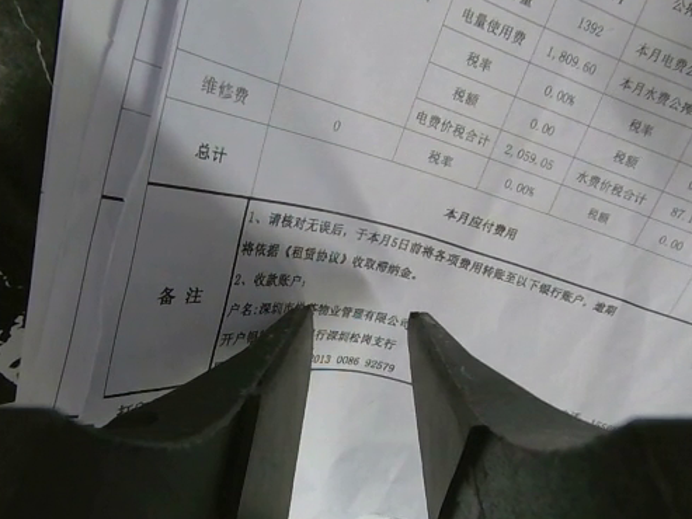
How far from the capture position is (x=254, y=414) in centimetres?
8.4

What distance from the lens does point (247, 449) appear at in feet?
0.260

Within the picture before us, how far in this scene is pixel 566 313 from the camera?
0.595ft

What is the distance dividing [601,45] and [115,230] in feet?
0.439

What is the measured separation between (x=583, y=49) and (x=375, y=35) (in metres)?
0.061

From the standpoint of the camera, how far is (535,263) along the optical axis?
170mm

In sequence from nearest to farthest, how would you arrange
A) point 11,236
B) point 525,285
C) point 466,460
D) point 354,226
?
1. point 466,460
2. point 11,236
3. point 354,226
4. point 525,285

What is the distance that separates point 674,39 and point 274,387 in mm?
146

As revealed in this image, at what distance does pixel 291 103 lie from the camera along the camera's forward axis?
0.126 m

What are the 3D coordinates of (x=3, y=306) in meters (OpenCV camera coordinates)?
(-0.064, 0.009, 0.103)

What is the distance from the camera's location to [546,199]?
16.2cm

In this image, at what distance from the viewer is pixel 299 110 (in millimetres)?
128

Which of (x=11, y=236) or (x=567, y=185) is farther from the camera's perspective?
(x=567, y=185)

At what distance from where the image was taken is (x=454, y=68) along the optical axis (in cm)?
14.1

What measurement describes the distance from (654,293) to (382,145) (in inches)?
4.50

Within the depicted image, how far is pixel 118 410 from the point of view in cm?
12.3

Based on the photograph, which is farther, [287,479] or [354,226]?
[354,226]

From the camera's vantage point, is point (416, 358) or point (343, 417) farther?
point (343, 417)

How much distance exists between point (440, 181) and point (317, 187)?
1.44 inches

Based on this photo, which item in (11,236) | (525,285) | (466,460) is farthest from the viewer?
(525,285)

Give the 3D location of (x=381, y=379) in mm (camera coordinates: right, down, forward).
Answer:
(11, 38, 174)

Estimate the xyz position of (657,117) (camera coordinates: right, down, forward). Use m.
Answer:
(0.093, -0.043, 0.159)

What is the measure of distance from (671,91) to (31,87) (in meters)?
0.164
